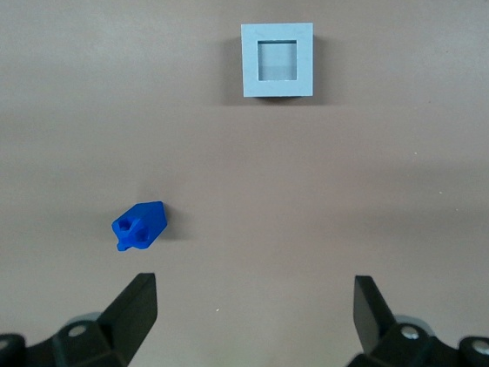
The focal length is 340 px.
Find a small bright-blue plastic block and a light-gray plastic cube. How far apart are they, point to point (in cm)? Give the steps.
Small bright-blue plastic block: pixel (139, 226), depth: about 47.6 cm
Light-gray plastic cube: pixel (276, 61), depth: about 43.8 cm
Gap in the image plane: about 29.6 cm
Depth gap = 47.6 - 43.8 = 3.8 cm
Straight-line distance = sqrt(gap in the image plane^2 + depth gap^2) = sqrt(29.6^2 + 3.8^2) = 29.8 cm
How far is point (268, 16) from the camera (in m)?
0.49
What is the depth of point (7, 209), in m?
0.55
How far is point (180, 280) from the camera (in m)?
0.58
